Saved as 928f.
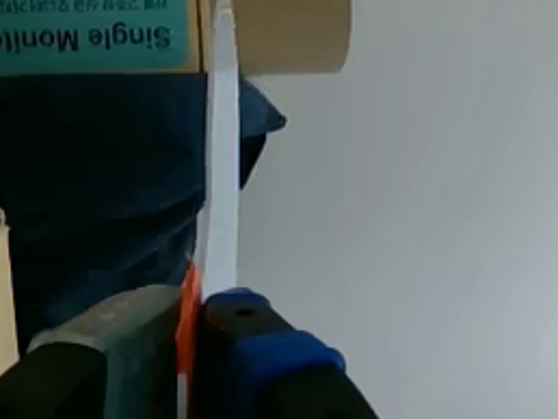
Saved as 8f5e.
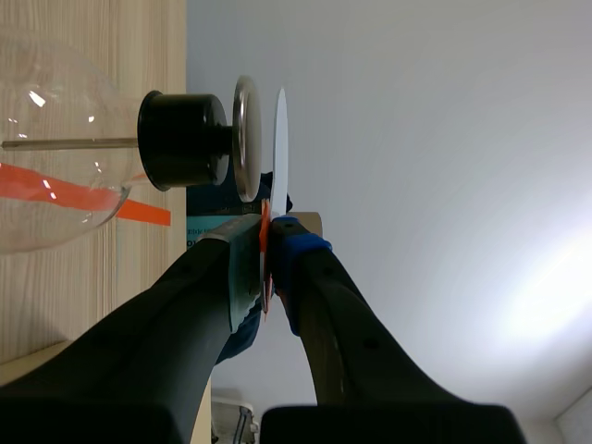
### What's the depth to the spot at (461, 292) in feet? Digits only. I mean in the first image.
5.2

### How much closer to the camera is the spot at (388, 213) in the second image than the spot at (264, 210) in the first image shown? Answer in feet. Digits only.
0.8

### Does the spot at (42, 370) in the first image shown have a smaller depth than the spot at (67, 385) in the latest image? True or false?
false

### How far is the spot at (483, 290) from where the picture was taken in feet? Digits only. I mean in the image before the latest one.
5.1

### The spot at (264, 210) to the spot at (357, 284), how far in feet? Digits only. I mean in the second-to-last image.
0.9

